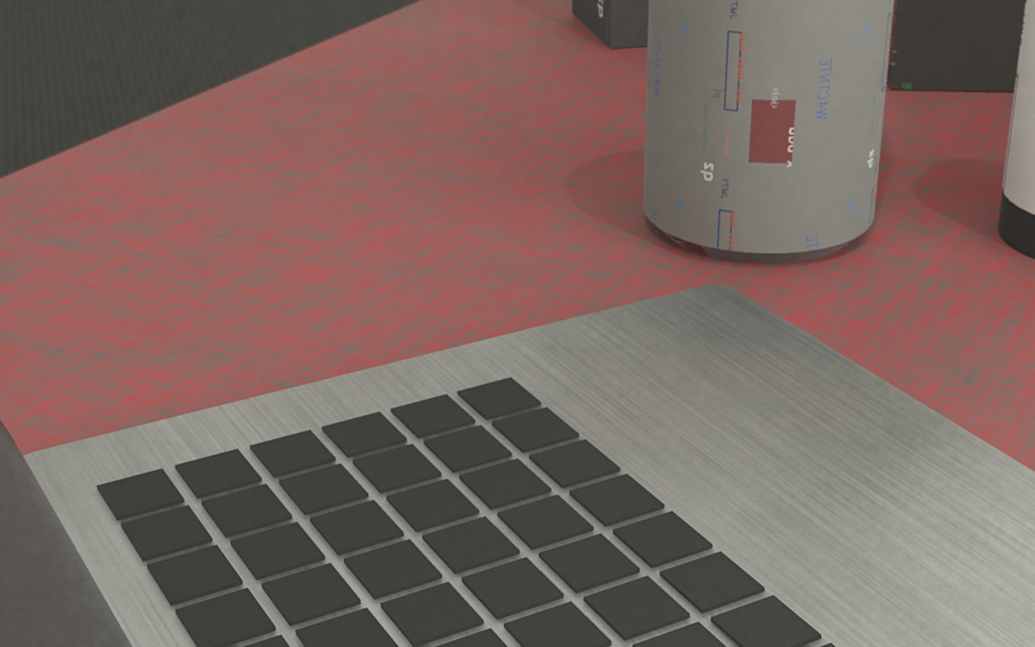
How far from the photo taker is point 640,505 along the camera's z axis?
0.381m

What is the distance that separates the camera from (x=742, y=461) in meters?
0.400

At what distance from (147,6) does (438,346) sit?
4112 mm

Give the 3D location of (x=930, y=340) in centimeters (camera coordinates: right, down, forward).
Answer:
(12.1, 0.5, 48.6)

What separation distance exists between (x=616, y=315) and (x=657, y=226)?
82 mm

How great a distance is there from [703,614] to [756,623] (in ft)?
0.038

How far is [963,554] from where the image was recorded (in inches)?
14.32

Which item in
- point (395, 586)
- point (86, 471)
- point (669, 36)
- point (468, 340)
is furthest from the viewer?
point (669, 36)

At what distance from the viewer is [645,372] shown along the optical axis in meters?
0.443

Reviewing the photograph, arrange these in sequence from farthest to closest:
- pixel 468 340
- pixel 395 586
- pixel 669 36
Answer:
pixel 669 36 → pixel 468 340 → pixel 395 586

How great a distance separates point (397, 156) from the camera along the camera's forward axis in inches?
24.84

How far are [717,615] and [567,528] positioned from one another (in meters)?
0.045

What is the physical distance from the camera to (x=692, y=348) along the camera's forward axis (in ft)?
1.493

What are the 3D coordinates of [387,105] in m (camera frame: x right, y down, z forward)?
(-0.054, -0.090, 0.687)

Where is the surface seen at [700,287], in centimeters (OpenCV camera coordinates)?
(5.4, -1.1, 49.2)

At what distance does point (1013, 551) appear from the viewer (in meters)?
0.365

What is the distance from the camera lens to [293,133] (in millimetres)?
655

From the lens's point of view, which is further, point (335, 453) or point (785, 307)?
point (785, 307)

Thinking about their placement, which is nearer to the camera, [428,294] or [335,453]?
[335,453]

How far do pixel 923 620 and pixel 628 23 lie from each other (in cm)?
45.7

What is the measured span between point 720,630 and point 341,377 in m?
0.143

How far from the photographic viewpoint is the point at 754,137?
51.4 centimetres

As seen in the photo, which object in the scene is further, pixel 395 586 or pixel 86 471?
pixel 86 471
